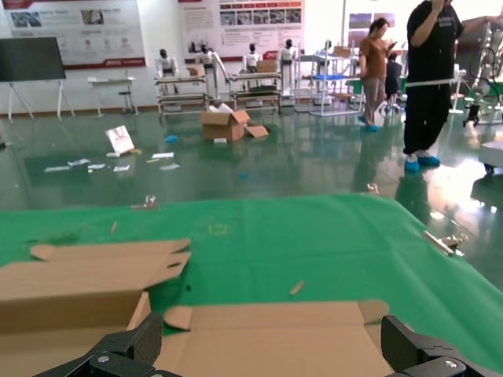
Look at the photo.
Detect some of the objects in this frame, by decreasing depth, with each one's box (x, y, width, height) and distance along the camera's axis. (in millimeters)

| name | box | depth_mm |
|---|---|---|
| black stool | [119, 90, 17, 24] | 6551 |
| white humanoid robot | [277, 38, 21, 59] | 6292 |
| white humanoid robot | [156, 49, 22, 46] | 6252 |
| white humanoid robot | [195, 44, 33, 55] | 6226 |
| wall poster | [178, 0, 127, 62] | 6091 |
| black display board | [0, 37, 66, 45] | 5945 |
| wall poster | [2, 0, 143, 69] | 5910 |
| open cardboard box | [200, 110, 50, 31] | 4204 |
| brown cardboard scrap | [31, 239, 159, 22] | 595 |
| brown cardboard scrap | [290, 280, 14, 16] | 488 |
| open cardboard box | [0, 240, 190, 137] | 417 |
| open cardboard box | [155, 301, 238, 76] | 376 |

